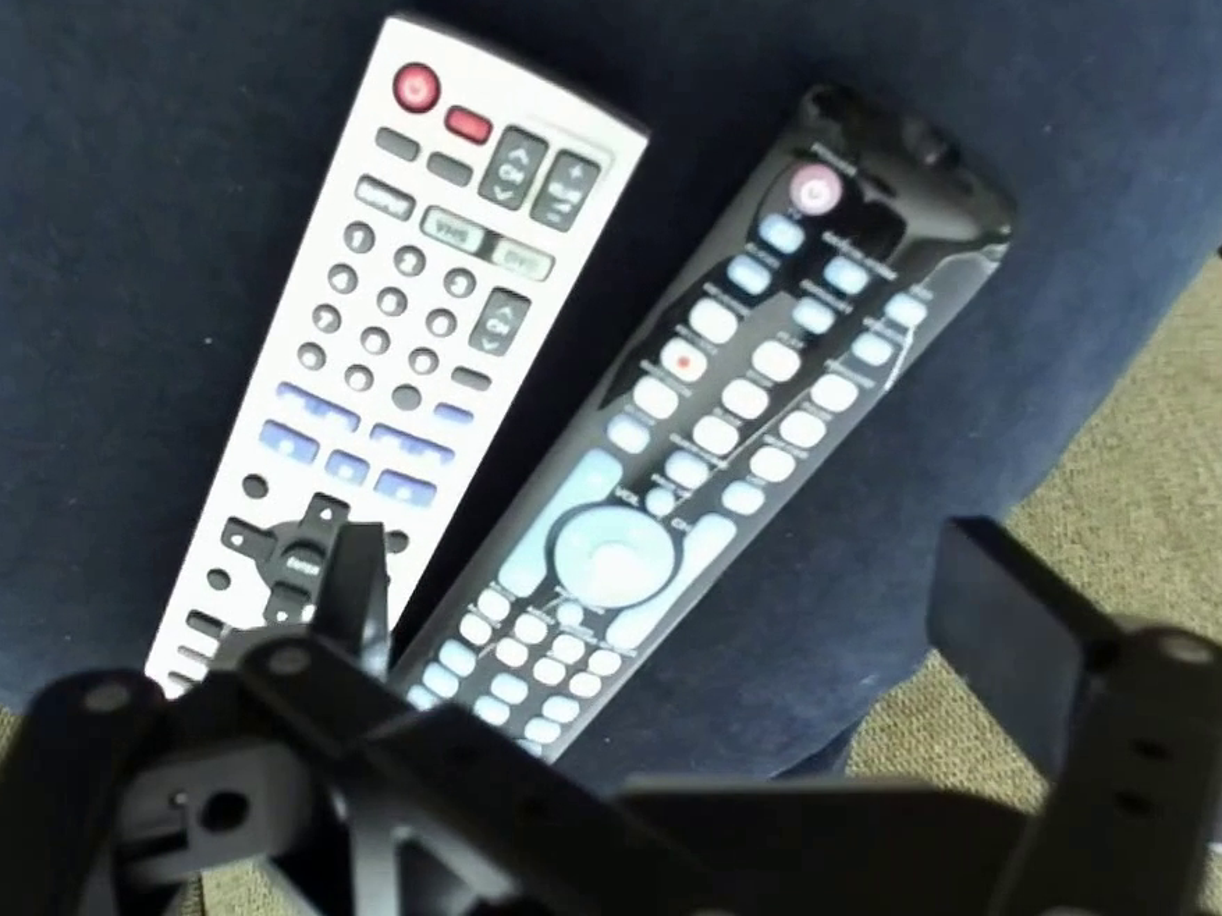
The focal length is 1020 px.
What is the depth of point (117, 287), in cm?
20.7
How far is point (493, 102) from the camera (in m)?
0.178
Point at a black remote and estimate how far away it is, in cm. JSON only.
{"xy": [709, 433], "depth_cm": 20.1}
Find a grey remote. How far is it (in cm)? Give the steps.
Position in the image: (383, 366)
Edges: (263, 343), (493, 438)
Span in pixels = sqrt((493 - 263)^2 + (438 - 343)^2) = 249 px
Actual span ≈ 5.1 cm
Depth = focal length * actual span / span in pixels = 1020 * 5.1 / 249 = 20.9 cm
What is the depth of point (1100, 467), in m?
0.434
